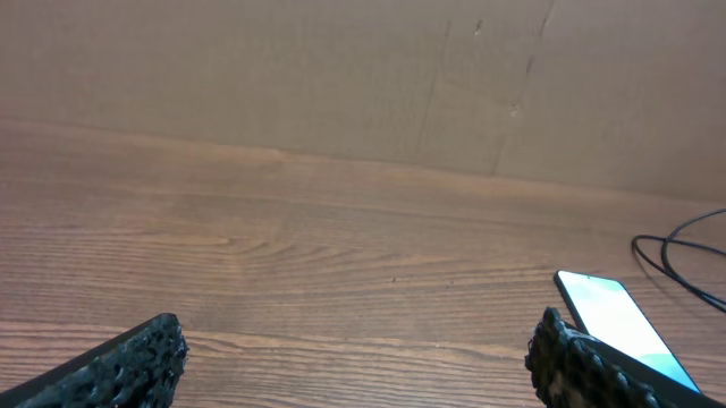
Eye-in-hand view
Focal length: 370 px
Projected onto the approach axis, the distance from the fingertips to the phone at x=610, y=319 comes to 20.4 cm.
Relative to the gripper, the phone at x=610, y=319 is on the right.
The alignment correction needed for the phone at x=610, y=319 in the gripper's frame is 24.4 cm to the right and 18.8 cm down.
